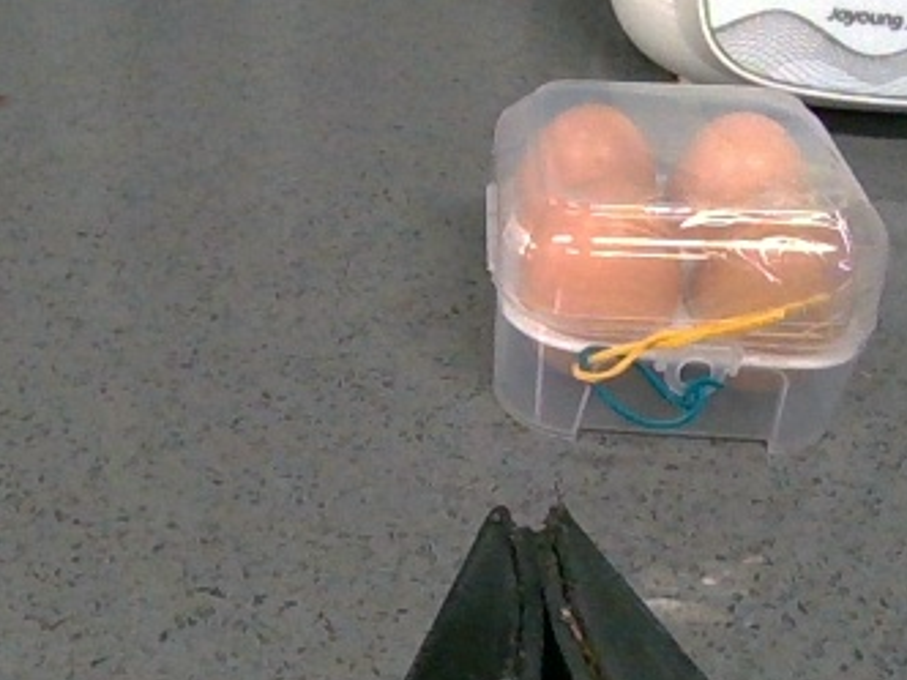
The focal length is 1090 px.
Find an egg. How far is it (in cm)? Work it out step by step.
Location: (599, 274)
Opposite edges: (521, 264), (680, 286)
Size in the image = √((680 − 521)² + (286 − 264)²) = 161 px
Actual size ≈ 4.0 cm
Depth = focal length × actual size ÷ size in the image = 1090 × 4.0 ÷ 161 = 27.1 cm
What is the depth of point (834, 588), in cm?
25.5
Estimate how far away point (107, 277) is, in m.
0.350
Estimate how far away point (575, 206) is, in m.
0.276
